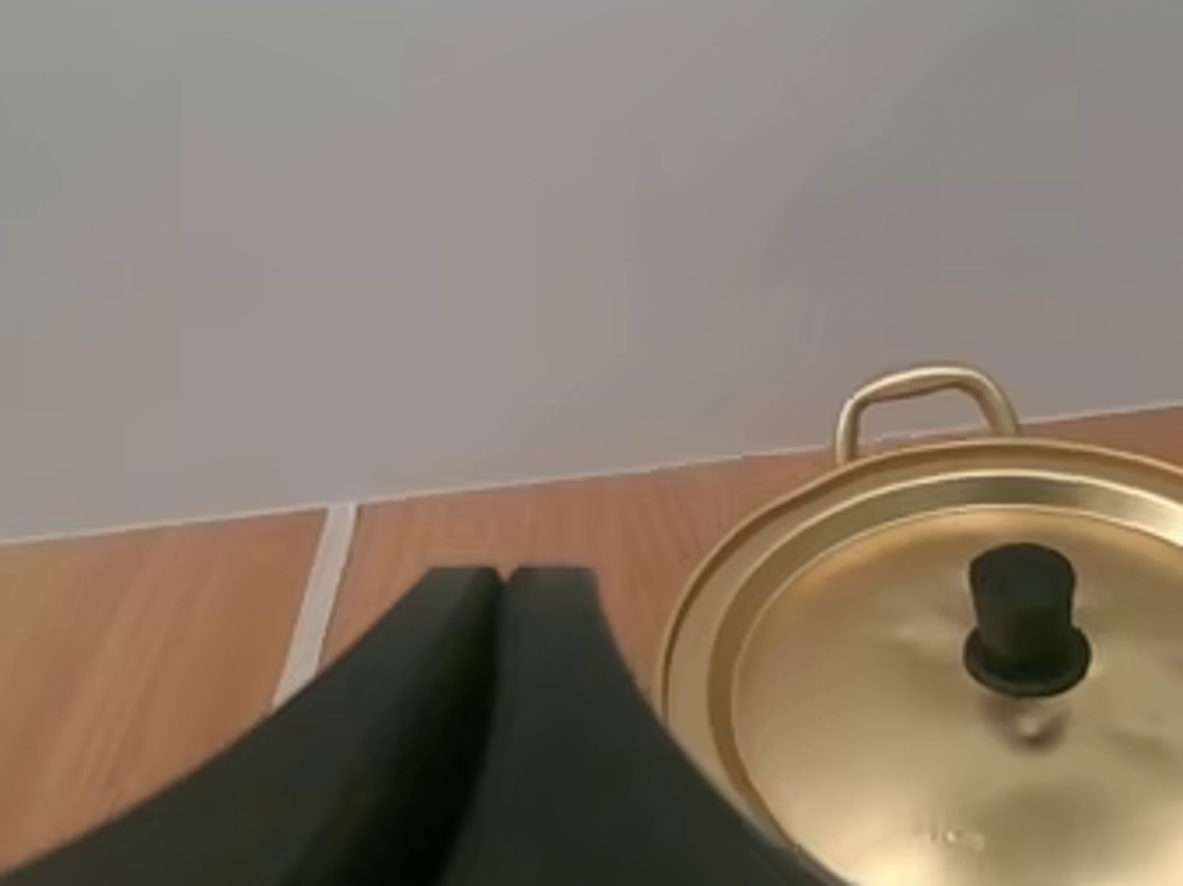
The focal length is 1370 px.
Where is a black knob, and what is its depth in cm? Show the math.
Position in the image: (1023, 653)
Opposite edges: (1027, 544), (1027, 695)
Apparent span = 695 - 544 = 151 px
True span ≈ 3.3 cm
Distance = focal length × true span / apparent span = 1370 × 3.3 / 151 = 29.9 cm
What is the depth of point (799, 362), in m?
0.509
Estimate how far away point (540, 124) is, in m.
0.463
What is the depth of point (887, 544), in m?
0.364
